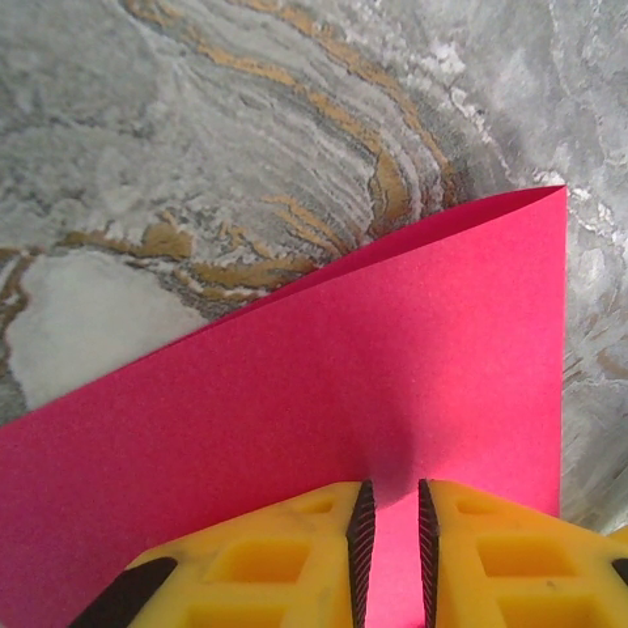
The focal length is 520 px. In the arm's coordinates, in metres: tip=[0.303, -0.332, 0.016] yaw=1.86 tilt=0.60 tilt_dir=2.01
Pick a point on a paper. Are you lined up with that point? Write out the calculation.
Paper: pixel (403, 365)
Where the gripper would land, going straight down: (391, 506)
Error right in the image ≈ 0.001 m
Error up in the image ≈ 0.029 m
Image right, in the arm's axes = (cos(yaw), sin(yaw)) = (cos(1.86), sin(1.86)) = (-0.285, 0.958)
Image up, in the arm's axes = (-sin(yaw), cos(yaw)) = (-0.958, -0.285)
Move = error right × image right + error up × image up = 0.001 × (-0.285, 0.958) + 0.029 × (-0.958, -0.285) = (-0.028, -0.007) m
New position = tip + move = (0.303, -0.332) + (-0.028, -0.007) = (0.275, -0.339) m
Distance to move = √((-0.028)² + (-0.007)²) = 0.029 m
Lined up (within 0.02 m)? 0.029 ≥ 0.02, so no
